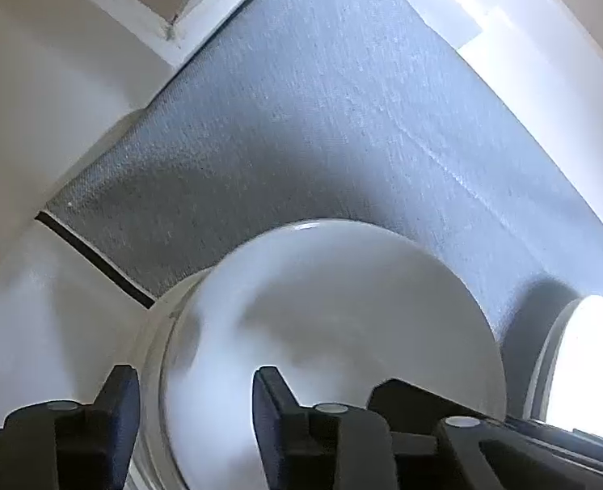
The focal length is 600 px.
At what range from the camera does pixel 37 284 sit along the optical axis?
0.23 meters

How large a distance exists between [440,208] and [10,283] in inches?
10.64

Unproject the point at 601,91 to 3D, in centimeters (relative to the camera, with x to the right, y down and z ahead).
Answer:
(31.3, -15.1, 54.6)

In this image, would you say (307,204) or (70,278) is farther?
(307,204)

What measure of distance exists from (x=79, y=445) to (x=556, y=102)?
55.2 centimetres

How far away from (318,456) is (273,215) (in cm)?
21.9

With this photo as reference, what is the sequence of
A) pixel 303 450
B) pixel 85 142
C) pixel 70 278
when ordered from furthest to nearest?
pixel 85 142
pixel 70 278
pixel 303 450

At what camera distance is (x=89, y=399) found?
0.23 metres

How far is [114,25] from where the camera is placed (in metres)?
0.24

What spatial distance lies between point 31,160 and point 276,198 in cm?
12.9

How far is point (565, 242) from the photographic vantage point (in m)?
0.46

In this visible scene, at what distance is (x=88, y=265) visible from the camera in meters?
0.25

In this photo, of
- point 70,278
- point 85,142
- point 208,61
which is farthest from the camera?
point 208,61

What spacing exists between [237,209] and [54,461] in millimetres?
231

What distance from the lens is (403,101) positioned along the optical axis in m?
0.40

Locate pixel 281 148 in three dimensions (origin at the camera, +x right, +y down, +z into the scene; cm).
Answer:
(-1.1, -5.3, 32.9)

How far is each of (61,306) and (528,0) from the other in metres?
0.49

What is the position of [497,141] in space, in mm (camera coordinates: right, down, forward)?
(152, -78, 440)

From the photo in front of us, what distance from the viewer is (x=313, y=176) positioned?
13.29 inches

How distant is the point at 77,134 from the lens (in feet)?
0.88

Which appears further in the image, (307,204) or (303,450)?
(307,204)

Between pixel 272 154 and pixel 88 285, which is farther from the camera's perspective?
pixel 272 154

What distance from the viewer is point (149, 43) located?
0.24 m
